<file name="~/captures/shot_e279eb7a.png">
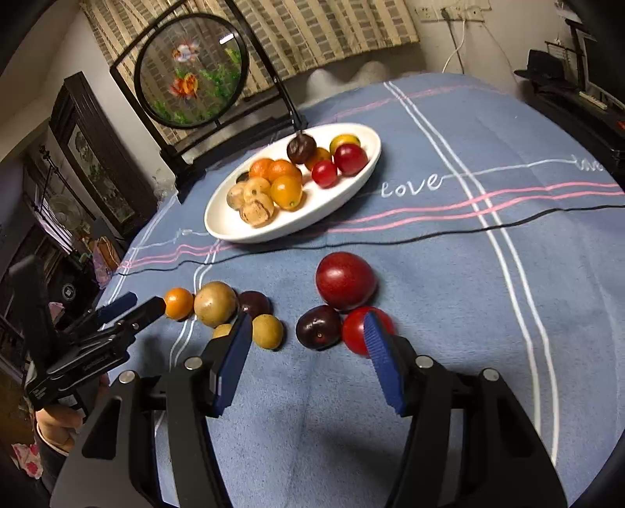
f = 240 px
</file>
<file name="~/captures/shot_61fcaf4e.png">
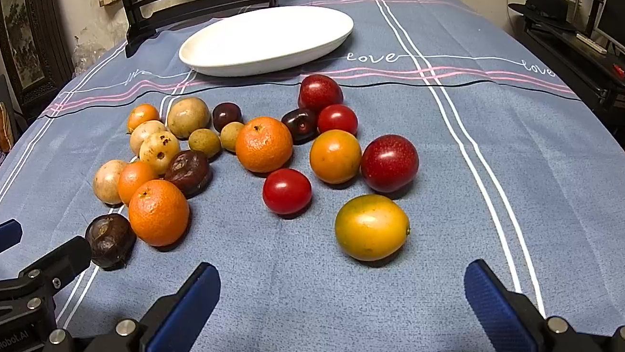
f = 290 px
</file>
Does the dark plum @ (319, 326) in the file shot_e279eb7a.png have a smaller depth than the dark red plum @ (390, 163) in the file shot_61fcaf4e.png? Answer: yes
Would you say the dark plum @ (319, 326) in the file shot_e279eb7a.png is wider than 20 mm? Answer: yes
